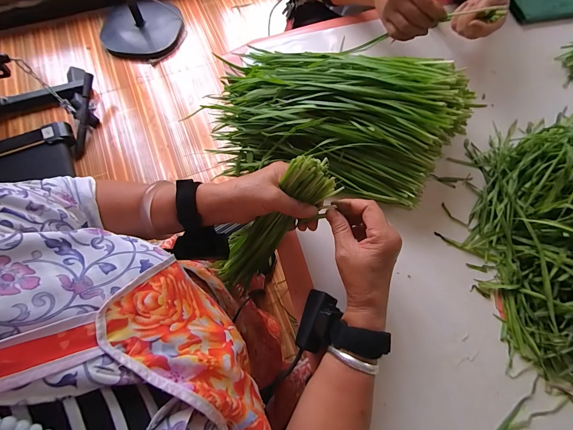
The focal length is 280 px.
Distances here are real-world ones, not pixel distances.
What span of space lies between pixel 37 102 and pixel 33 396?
5.715ft

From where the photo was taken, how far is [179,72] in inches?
55.97

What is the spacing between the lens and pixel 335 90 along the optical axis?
398 mm

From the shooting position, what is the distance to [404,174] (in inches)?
15.24

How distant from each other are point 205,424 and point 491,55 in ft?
2.386

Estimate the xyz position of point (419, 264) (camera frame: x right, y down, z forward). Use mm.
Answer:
(186, 69, 399)

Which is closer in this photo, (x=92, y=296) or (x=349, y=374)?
(x=92, y=296)

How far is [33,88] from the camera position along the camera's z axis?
134.9cm

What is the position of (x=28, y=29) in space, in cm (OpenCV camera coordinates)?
(-143.8, -103.6, 154.6)

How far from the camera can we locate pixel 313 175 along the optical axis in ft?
1.064

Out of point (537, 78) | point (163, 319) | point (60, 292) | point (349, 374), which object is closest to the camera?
point (60, 292)

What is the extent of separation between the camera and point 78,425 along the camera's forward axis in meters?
0.172

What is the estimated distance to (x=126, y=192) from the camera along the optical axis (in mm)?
333

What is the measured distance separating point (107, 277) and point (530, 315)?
48.9cm

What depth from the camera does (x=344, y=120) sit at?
0.393 metres

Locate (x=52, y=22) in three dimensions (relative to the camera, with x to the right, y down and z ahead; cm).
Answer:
(-131.4, -108.5, 156.5)

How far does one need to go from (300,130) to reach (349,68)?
4.44 inches

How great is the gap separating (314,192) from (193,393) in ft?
0.762

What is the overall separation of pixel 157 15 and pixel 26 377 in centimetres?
190.3

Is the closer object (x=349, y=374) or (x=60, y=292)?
(x=60, y=292)

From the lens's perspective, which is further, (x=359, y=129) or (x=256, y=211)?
(x=359, y=129)

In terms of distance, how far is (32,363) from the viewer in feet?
0.522

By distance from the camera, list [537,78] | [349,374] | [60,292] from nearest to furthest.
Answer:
[60,292] → [349,374] → [537,78]
